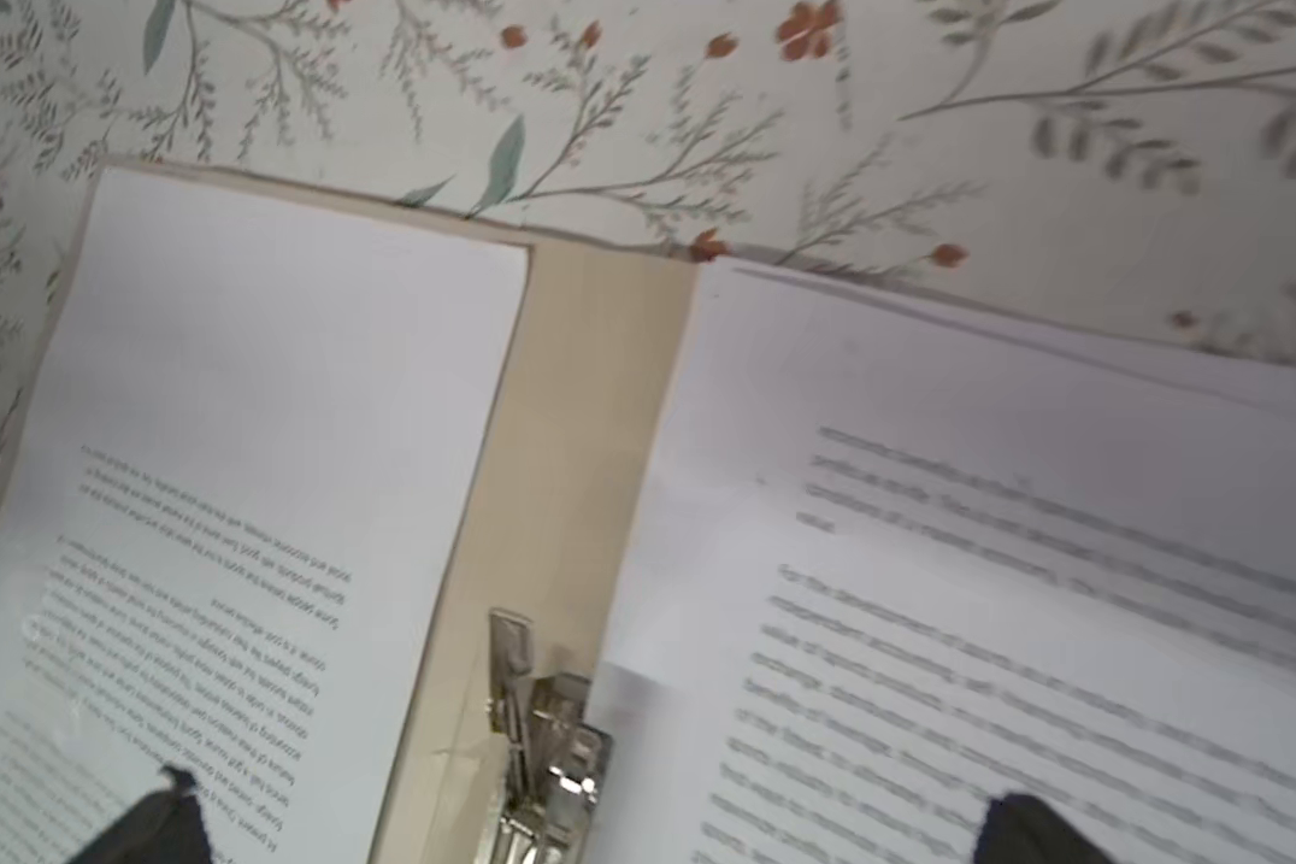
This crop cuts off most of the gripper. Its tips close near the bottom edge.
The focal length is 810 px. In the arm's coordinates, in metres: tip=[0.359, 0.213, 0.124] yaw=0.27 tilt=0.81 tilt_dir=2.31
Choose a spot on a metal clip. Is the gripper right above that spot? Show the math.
Metal clip: at (559, 753)
Going straight down, the gripper lands at: (783, 715)
Error right in the picture ≈ -0.056 m
Error up in the picture ≈ -0.010 m
Picture right, in the arm's axes = (cos(yaw), sin(yaw)) = (cos(0.27), sin(0.27)) = (0.964, 0.267)
Picture up, in the arm's axes = (-sin(yaw), cos(yaw)) = (-0.267, 0.964)
Move = error right × picture right + error up × picture up = -0.056 × (0.964, 0.267) + (-0.010) × (-0.267, 0.964) = (-0.051, -0.025) m
Target = tip + move = (0.359, 0.213) + (-0.051, -0.025) = (0.308, 0.188) m
Length of the move = √((-0.051)² + (-0.025)²) = 0.057 m
Lined up (within 0.02 m)? 0.057 ≥ 0.02, so no
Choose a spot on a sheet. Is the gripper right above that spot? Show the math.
Sheet: at (278, 347)
Going straight down, the gripper lands at: (783, 715)
Error right in the picture ≈ -0.164 m
Error up in the picture ≈ 0.102 m
Picture right, in the arm's axes = (cos(yaw), sin(yaw)) = (cos(0.27), sin(0.27)) = (0.964, 0.267)
Picture up, in the arm's axes = (-sin(yaw), cos(yaw)) = (-0.267, 0.964)
Move = error right × picture right + error up × picture up = -0.164 × (0.964, 0.267) + 0.102 × (-0.267, 0.964) = (-0.185, 0.055) m
Target = tip + move = (0.359, 0.213) + (-0.185, 0.055) = (0.174, 0.268) m
Length of the move = √((-0.185)² + 0.055²) = 0.193 m
Lined up (within 0.02 m)? 0.193 ≥ 0.02, so no
